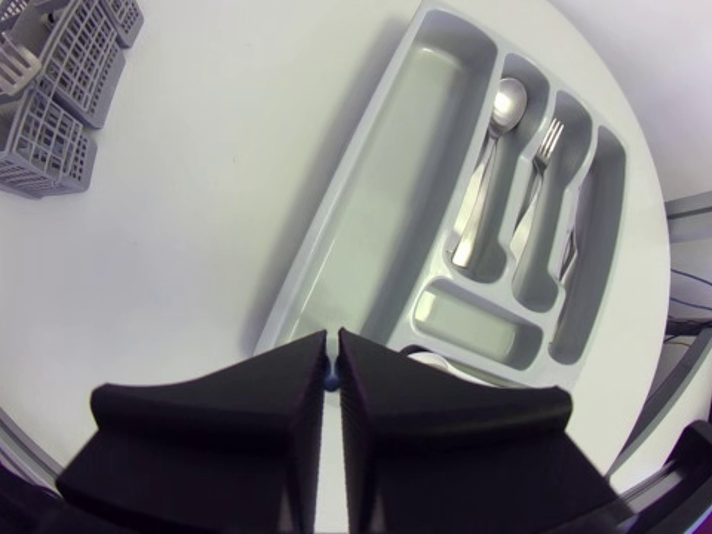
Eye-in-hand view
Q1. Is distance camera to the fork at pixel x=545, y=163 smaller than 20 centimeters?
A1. no

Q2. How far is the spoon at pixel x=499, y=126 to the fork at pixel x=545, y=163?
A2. 6.8 centimeters

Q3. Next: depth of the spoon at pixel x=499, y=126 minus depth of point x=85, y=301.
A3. 6.6 centimeters

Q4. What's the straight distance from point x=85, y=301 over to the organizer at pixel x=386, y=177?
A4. 29.0 centimeters

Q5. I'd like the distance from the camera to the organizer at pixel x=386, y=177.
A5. 27.7 centimeters

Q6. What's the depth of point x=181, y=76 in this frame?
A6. 24.9 centimeters

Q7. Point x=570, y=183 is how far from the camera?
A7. 28.5 centimeters

